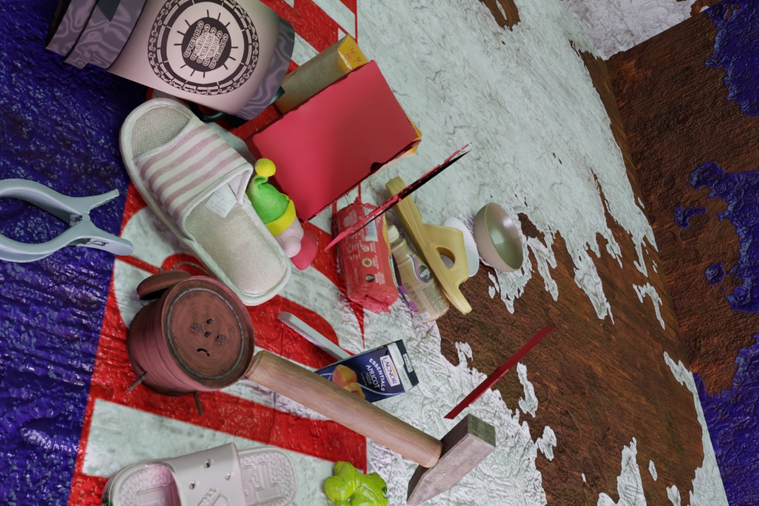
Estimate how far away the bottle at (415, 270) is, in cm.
116.4
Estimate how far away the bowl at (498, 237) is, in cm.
149.3
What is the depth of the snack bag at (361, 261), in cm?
106.4
